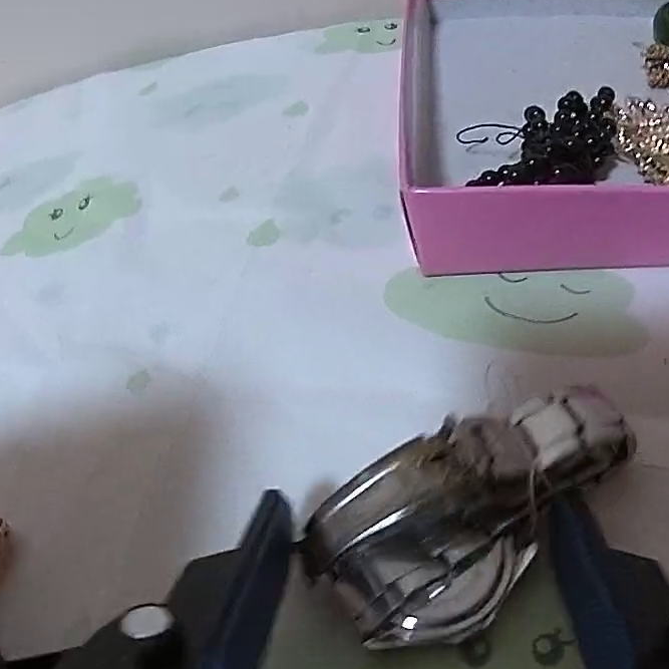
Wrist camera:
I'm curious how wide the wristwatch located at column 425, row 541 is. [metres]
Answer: 0.033
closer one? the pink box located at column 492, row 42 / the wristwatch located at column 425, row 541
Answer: wristwatch
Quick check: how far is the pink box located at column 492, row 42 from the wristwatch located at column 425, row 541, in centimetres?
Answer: 23.4
